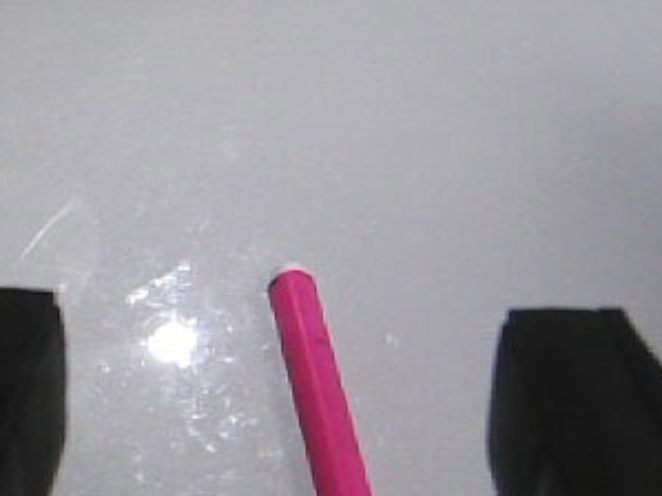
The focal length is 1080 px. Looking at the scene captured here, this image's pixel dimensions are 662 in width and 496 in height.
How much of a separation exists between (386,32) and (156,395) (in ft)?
0.568

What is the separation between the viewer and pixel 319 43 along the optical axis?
0.426 m

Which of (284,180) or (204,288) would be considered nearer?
(204,288)

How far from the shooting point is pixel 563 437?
9.3 cm

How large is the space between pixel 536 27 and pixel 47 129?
0.640ft

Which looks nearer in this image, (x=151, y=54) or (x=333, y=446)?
(x=333, y=446)

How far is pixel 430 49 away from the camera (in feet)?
1.385

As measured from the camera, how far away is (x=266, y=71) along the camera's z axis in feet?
1.373

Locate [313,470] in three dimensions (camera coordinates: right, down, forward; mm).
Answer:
(-5, 64, 324)

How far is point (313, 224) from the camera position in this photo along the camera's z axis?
379 mm

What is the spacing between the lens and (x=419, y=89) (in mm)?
411

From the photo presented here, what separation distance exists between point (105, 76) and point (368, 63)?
0.104 m

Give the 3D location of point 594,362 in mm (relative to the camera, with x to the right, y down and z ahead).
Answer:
(24, 10, 104)

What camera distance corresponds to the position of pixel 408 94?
410 mm

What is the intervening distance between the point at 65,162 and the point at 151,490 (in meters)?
0.130

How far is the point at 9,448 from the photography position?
92 millimetres

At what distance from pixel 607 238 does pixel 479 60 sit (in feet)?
0.295

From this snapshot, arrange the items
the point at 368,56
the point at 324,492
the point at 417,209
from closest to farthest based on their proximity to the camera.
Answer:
the point at 324,492
the point at 417,209
the point at 368,56

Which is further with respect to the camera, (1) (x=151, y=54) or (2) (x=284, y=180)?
(1) (x=151, y=54)

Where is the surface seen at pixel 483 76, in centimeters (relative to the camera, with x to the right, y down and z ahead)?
(5.9, -6.6, 41.3)

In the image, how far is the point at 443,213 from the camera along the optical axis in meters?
0.380

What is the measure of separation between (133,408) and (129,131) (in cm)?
11.2

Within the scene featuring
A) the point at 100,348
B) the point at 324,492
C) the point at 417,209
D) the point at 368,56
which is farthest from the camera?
the point at 368,56
